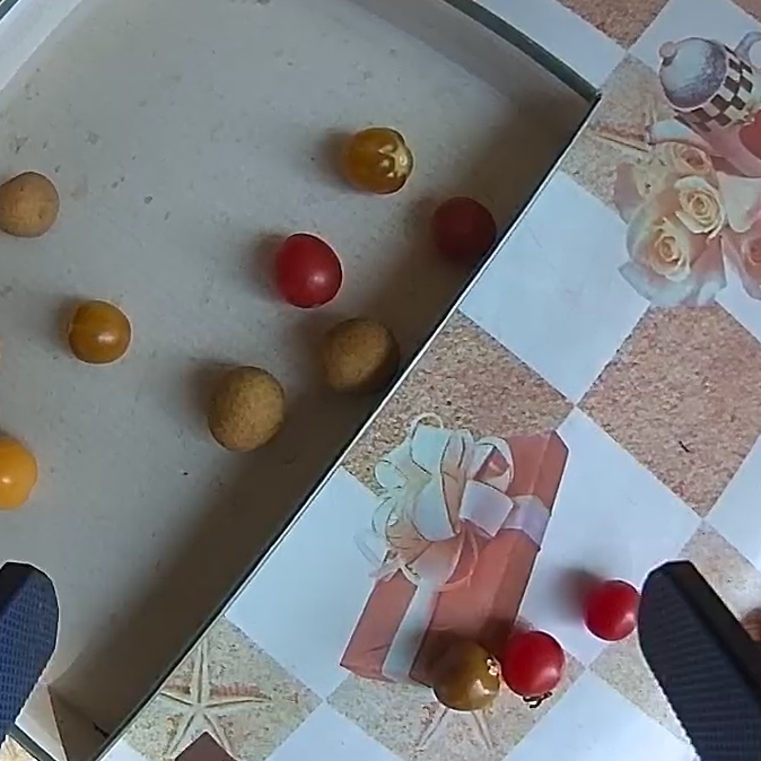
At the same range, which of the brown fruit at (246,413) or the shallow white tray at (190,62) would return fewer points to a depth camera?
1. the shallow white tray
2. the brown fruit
2
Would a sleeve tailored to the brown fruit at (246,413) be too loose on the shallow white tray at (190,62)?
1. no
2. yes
1
